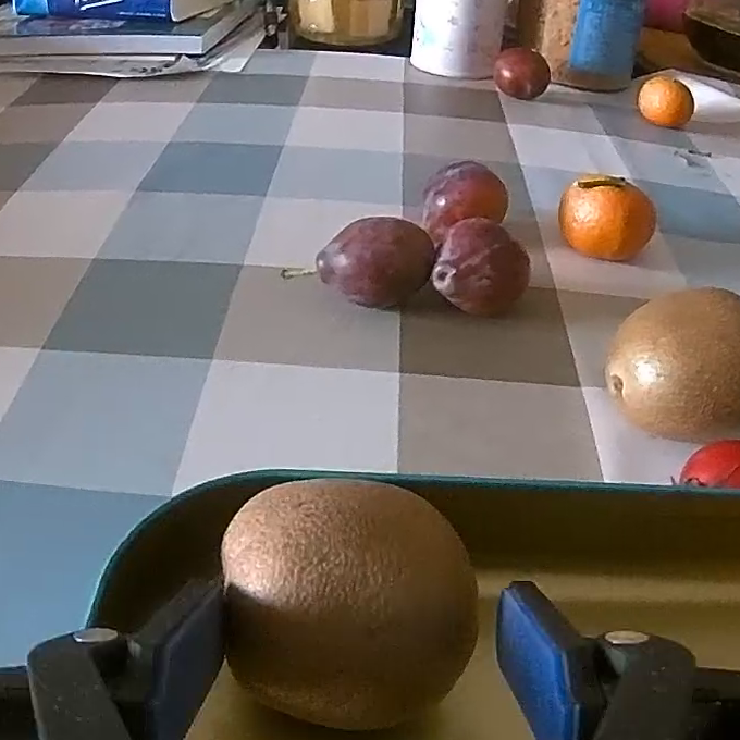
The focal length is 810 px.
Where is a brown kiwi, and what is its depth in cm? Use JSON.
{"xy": [350, 581], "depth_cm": 15.4}
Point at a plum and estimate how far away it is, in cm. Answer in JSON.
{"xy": [483, 267], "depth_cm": 28.5}
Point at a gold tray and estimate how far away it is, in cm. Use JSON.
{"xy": [731, 576], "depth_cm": 20.3}
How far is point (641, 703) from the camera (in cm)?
8.2
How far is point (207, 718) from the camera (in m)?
0.172
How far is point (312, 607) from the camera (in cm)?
15.1
